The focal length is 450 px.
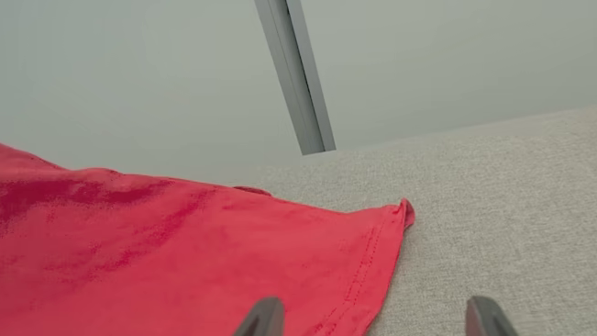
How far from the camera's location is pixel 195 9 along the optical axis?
697mm

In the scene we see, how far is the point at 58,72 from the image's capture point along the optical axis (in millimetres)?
773

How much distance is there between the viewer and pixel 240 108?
2.449 ft

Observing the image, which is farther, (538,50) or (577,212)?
(538,50)

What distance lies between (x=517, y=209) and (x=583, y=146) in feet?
0.32

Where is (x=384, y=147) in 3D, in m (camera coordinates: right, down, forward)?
(0.072, -0.017, 0.388)

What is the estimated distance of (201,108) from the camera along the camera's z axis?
75.6 cm

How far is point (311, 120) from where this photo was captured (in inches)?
29.01

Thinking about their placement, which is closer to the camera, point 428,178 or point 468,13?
point 428,178

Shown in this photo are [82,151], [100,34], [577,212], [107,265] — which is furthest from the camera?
[82,151]

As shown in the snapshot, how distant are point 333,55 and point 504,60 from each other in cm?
23.3

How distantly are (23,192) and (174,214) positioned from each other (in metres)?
0.09

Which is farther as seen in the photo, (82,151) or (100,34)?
(82,151)

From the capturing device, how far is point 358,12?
0.64 metres

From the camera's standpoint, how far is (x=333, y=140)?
0.73 metres

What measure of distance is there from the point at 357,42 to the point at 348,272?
0.50m

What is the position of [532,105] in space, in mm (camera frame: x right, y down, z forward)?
(329, -92, 635)

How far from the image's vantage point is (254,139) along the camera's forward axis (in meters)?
0.76

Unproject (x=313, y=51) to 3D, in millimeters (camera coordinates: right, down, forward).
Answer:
(23, -155, 675)

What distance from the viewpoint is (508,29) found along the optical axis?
23.89 inches

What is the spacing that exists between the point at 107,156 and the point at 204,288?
25.65 inches

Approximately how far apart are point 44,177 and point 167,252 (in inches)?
3.52

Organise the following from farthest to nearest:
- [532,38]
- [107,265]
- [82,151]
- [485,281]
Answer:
[82,151]
[532,38]
[107,265]
[485,281]
